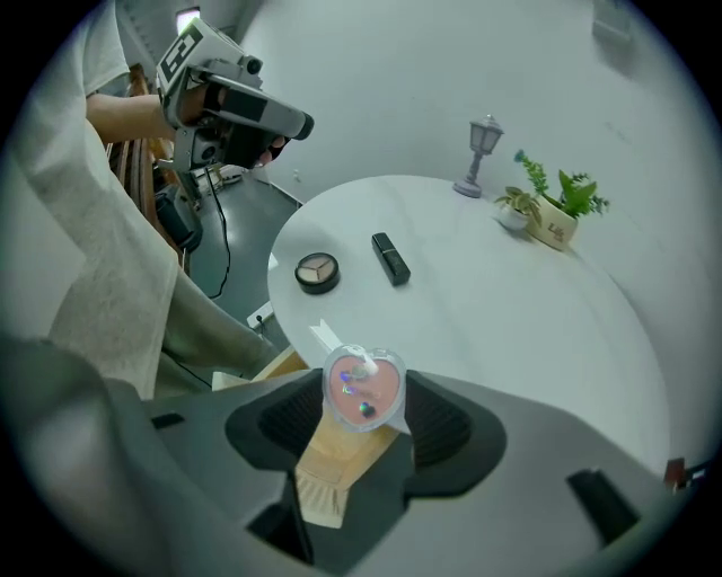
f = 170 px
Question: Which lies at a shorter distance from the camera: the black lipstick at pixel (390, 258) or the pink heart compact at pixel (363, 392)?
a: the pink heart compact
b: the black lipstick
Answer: a

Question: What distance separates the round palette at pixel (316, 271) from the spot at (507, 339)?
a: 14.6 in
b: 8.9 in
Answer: b

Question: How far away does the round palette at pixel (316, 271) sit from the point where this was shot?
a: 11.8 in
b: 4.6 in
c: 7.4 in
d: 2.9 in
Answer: c

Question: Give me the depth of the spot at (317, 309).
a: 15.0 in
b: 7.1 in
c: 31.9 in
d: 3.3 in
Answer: b

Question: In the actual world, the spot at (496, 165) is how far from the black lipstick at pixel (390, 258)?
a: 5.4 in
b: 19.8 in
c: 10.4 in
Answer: b

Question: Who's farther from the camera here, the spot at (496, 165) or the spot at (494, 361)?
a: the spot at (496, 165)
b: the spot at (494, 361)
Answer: a

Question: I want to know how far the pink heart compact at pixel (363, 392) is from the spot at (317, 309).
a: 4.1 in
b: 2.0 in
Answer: a

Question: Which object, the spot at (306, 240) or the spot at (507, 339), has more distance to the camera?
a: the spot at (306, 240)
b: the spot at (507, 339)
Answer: a

